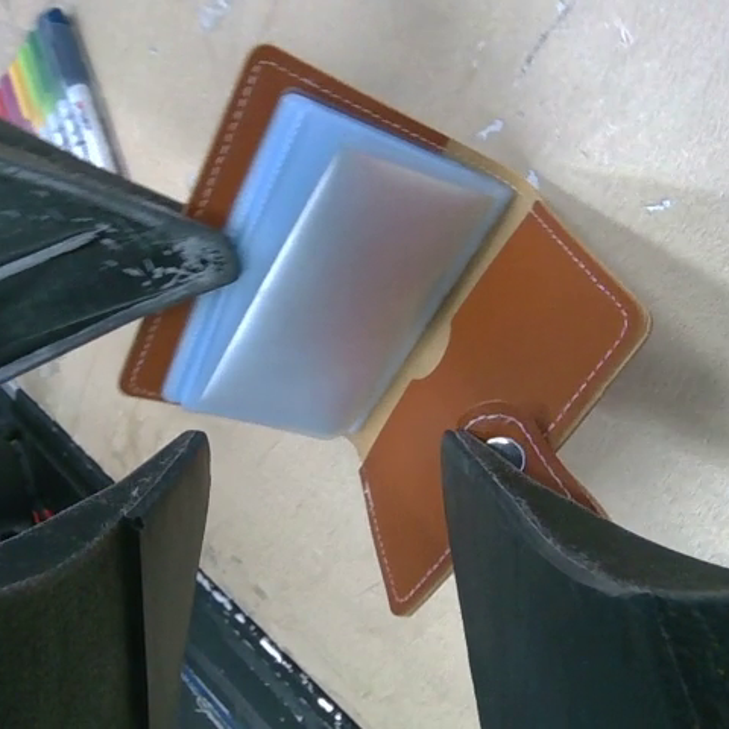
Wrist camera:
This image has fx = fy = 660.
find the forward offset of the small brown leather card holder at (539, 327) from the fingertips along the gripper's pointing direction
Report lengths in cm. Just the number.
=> 2.7
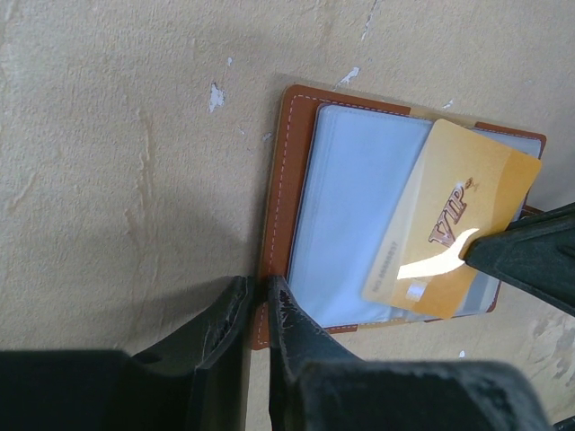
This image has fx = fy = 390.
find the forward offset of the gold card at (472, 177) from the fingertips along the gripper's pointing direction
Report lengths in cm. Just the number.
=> 4.7
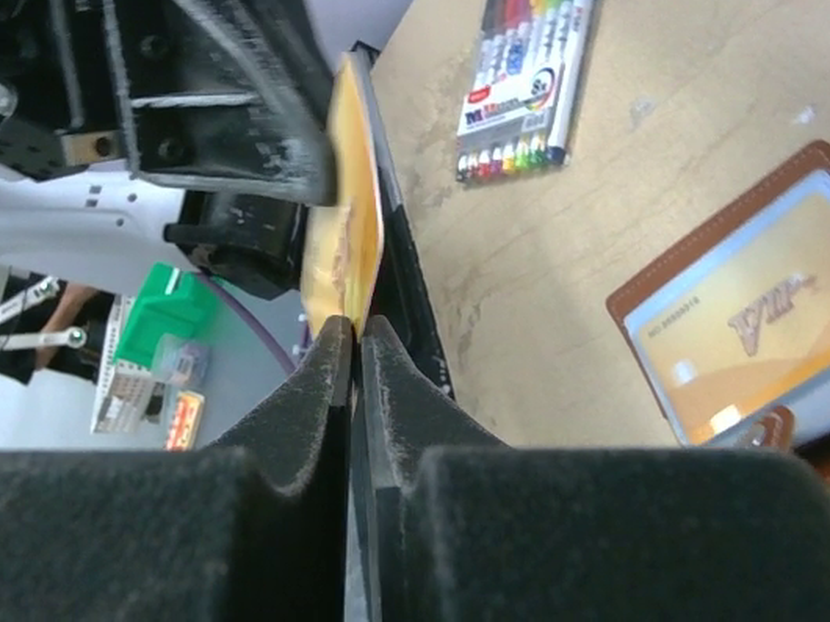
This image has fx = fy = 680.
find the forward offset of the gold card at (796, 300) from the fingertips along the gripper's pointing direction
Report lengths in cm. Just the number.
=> 4.8
